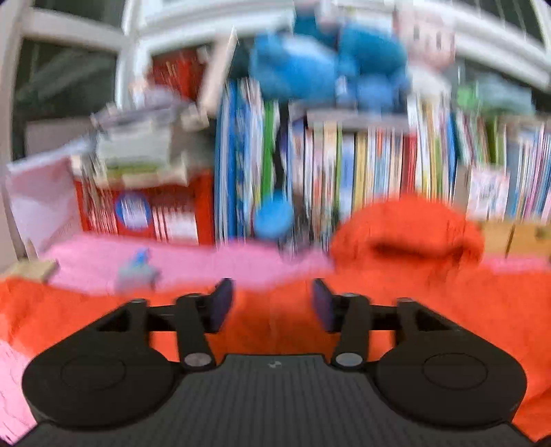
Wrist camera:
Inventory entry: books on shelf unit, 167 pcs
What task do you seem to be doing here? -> I seem to be handling an orange piece of cloth or clothing, perhaps to fold it.
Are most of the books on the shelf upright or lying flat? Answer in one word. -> Upright
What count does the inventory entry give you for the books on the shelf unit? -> The inventory entry gives 167 pcs.
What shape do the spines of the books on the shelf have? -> The spines are tall, narrow rectangles.
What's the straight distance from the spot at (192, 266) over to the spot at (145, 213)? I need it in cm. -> About 16.6 cm apart.
